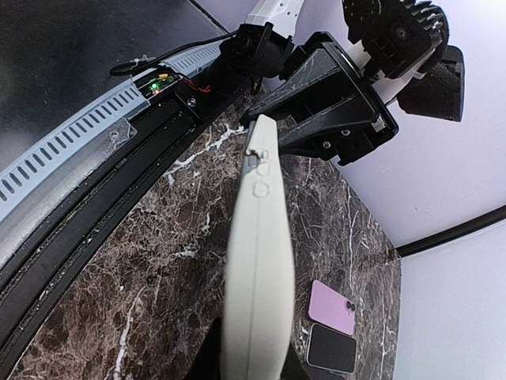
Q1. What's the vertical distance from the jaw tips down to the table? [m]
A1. The tips are 0.192 m up.

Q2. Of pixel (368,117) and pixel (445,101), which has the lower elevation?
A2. Pixel (368,117) is lower.

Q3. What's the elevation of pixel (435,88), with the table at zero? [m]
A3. Its height is 0.289 m.

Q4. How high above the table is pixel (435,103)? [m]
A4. It's 0.281 m up.

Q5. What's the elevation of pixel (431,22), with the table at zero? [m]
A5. Its height is 0.302 m.

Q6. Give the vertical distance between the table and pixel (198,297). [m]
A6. It's 0.000 m up.

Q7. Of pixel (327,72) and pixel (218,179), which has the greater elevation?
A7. It's pixel (327,72).

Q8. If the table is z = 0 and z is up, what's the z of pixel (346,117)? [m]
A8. Its height is 0.224 m.

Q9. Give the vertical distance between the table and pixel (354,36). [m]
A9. Its height is 0.248 m.

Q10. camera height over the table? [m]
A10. The camera is at 0.273 m.

